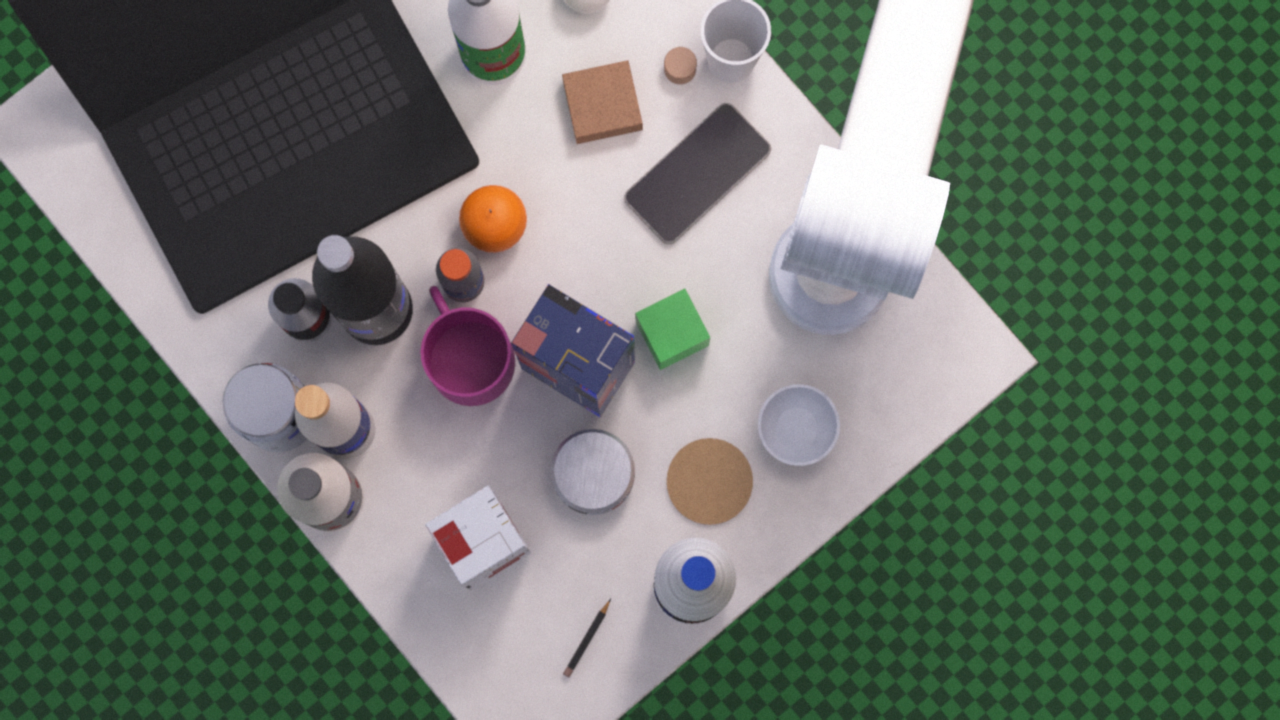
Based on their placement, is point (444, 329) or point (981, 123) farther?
point (981, 123)

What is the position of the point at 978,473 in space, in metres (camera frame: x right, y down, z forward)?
(0.477, 0.160, 2.991)

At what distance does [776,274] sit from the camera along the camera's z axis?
2.161 metres

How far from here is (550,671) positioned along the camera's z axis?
7.014 ft

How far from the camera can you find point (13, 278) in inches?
119.49

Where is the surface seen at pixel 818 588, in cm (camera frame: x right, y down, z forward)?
(25.0, 32.0, 296.8)

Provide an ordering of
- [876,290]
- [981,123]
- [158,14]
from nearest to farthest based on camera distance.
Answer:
[876,290] < [158,14] < [981,123]

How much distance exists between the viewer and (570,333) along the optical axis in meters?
2.009

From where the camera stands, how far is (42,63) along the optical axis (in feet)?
10.110

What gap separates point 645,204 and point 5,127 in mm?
676

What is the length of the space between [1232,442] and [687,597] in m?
1.339

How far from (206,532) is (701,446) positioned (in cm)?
106.7

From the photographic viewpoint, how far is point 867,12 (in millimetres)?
3090

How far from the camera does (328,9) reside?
2.224 metres

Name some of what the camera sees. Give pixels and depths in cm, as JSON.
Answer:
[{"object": "bottle", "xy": [334, 420], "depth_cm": 200.1}, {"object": "cube", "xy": [672, 329], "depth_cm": 213.1}]

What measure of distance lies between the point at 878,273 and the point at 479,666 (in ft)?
2.396

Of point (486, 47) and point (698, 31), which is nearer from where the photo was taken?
point (486, 47)

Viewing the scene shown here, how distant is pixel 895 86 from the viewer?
1.648 metres
